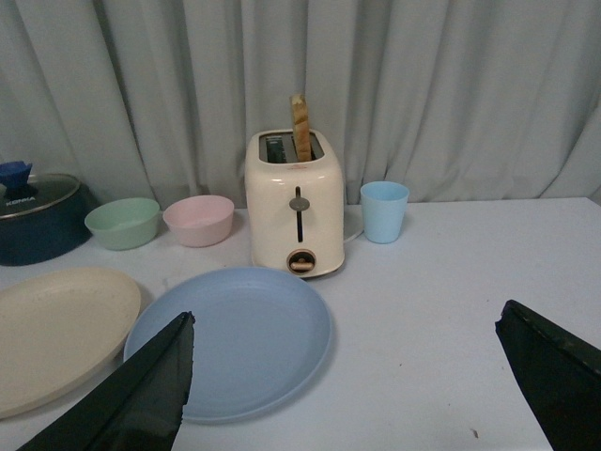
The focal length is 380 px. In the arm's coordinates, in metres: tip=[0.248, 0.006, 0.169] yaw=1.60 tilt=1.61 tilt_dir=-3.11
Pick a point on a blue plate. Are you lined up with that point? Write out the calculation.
Blue plate: at (236, 339)
Where the gripper would land if lowered straight down: below the image
Error right in the image ≈ -0.093 m
Error up in the image ≈ 0.250 m
Image right, in the arm's axes = (cos(yaw), sin(yaw)) = (cos(1.60), sin(1.60)) = (-0.029, 1.000)
Image up, in the arm's axes = (-sin(yaw), cos(yaw)) = (-1.000, -0.029)
Move = error right × image right + error up × image up = -0.093 × (-0.029, 1.000) + 0.250 × (-1.000, -0.029) = (-0.247, -0.100) m
Target = tip + move = (0.248, 0.006) + (-0.247, -0.100) = (0.001, -0.094) m
Length of the move = √((-0.247)² + (-0.100)²) = 0.266 m
Lined up (within 0.02 m)? 0.266 ≥ 0.02, so no
